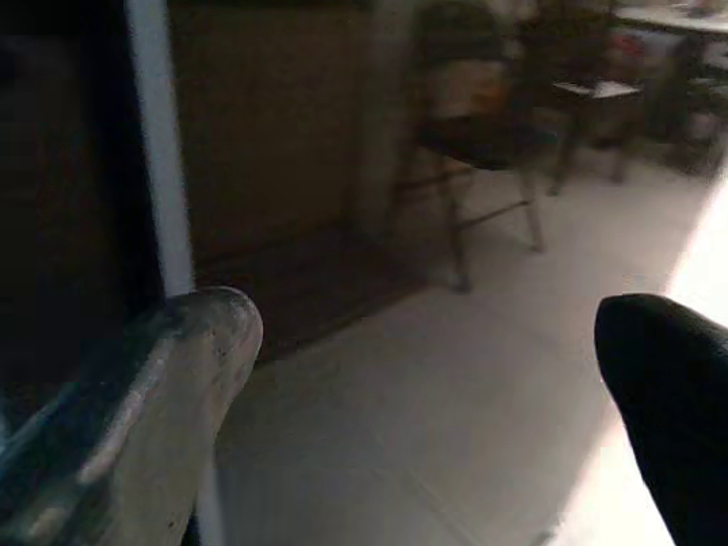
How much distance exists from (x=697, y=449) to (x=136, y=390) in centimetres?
7.1

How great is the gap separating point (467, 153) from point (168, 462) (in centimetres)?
19.4

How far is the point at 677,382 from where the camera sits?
0.246 feet

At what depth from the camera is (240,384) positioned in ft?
0.32

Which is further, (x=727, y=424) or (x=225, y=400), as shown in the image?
(x=225, y=400)

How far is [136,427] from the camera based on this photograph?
6.3cm

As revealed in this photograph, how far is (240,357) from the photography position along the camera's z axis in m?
0.09

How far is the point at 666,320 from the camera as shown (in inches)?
3.15

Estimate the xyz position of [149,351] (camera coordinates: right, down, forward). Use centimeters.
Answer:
(-2.6, 1.0, 6.8)

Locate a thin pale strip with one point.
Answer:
(152, 152)

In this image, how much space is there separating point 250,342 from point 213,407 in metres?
0.02

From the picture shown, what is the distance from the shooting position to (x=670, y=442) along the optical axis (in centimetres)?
7.5

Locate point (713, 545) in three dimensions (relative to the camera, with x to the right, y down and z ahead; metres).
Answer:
(0.044, 0.035, 0.067)

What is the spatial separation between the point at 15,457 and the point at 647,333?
0.278 feet

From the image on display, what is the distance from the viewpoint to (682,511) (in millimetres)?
73

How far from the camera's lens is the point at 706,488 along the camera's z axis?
6.8 cm
